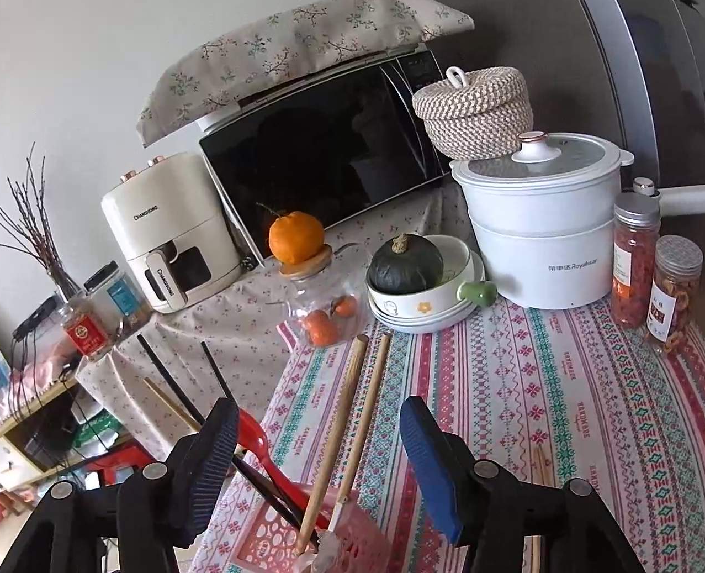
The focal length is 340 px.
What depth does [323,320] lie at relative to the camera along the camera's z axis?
19.82 inches

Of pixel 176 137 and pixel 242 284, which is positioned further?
pixel 176 137

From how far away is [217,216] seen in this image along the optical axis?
61.9 centimetres

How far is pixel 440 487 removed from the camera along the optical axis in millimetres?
72

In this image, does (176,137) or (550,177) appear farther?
(176,137)

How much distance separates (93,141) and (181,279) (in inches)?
20.08

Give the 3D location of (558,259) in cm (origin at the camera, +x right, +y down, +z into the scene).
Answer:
(22.8, -3.4, 32.6)

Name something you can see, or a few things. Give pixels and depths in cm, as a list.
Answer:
- pink plastic holder [363,555]: 19.0 cm
- white bowl [424,293]: 39.4 cm
- smooth white lidded pot [540,237]: 32.4 cm

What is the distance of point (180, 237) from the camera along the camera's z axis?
0.56m

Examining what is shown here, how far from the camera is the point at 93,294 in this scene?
56.5 cm

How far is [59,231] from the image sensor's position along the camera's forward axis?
671 mm

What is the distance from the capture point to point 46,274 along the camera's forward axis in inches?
27.73

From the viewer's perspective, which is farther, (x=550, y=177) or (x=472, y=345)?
(x=472, y=345)

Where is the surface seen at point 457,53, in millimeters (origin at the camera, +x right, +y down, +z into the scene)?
(237, -505, 584)

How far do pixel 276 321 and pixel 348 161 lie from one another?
33.5 cm

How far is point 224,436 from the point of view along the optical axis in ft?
0.29

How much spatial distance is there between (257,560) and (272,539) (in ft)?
0.08

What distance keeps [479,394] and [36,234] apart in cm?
102.9
